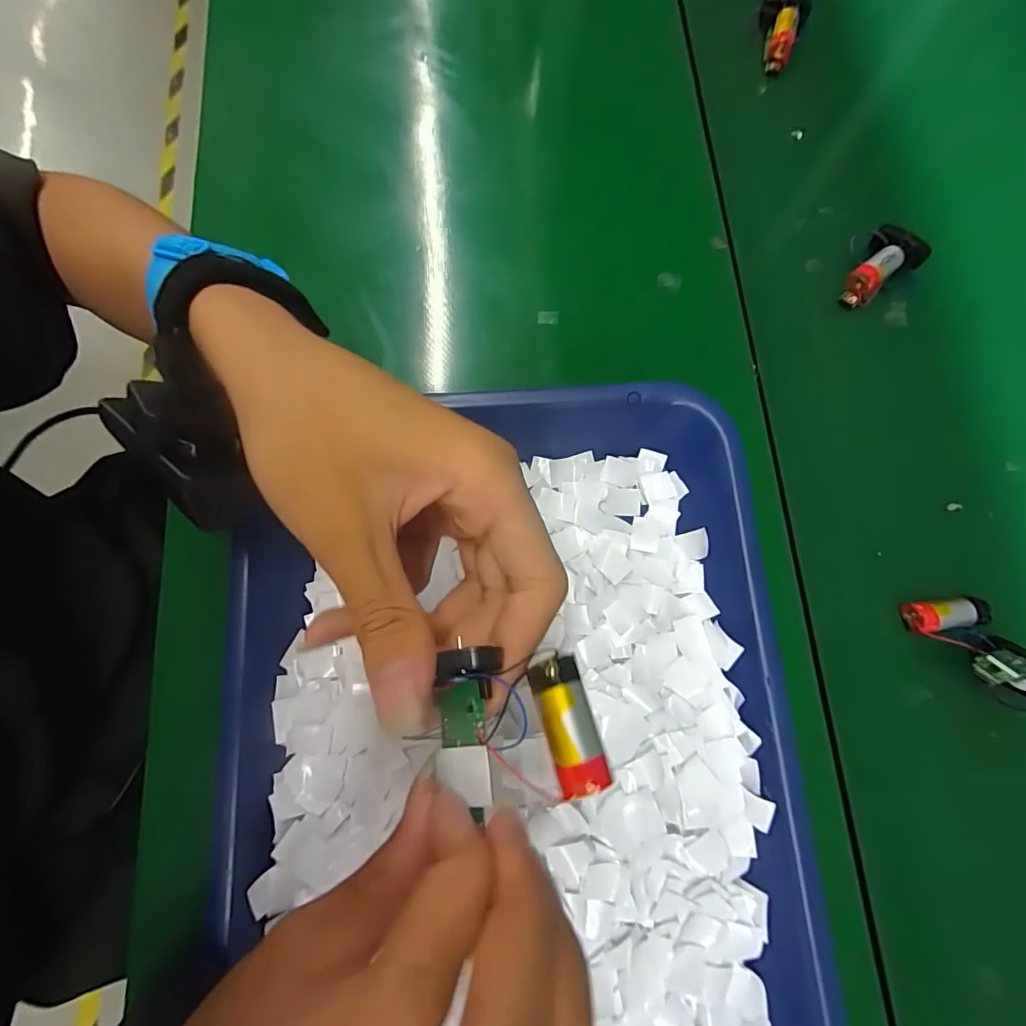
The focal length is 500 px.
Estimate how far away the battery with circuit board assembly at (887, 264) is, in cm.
30.3
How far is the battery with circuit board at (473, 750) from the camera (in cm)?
14.2
